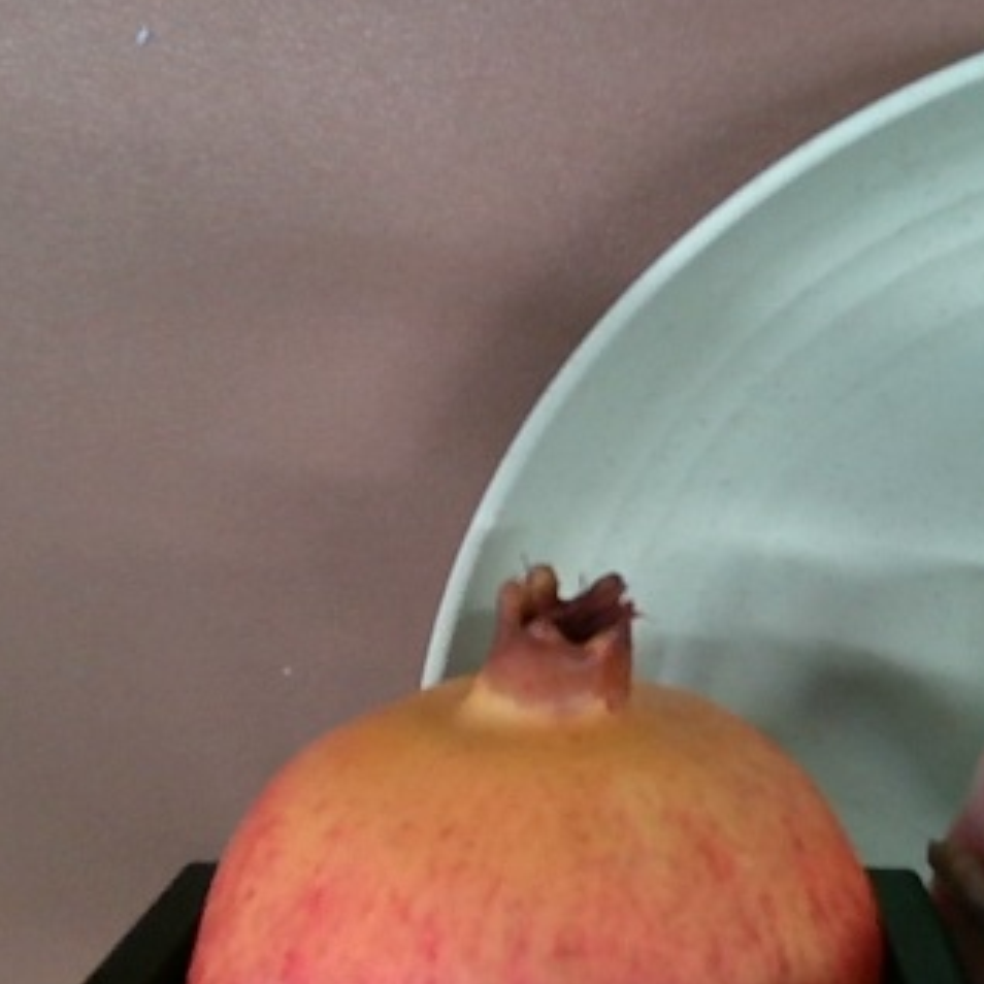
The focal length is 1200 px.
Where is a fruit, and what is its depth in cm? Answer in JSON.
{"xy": [539, 939], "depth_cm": 10.4}
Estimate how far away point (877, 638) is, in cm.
18.2
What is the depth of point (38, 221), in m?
0.180
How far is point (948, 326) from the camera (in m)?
0.170
